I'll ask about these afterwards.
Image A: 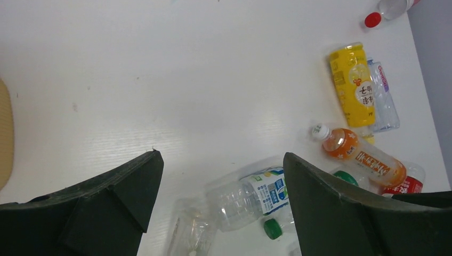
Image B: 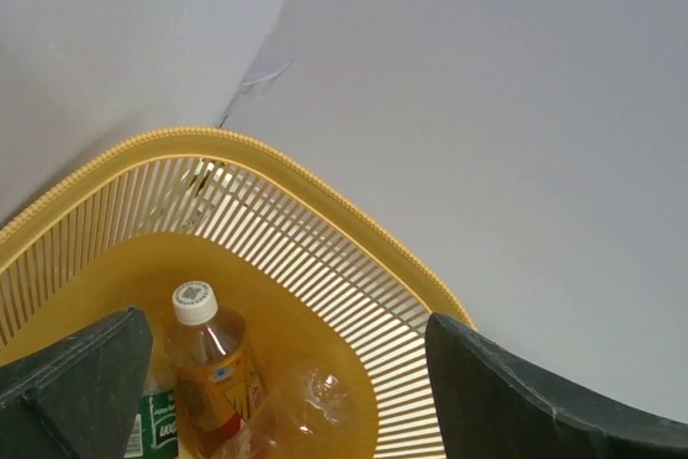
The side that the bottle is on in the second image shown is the left.
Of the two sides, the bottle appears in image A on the right.
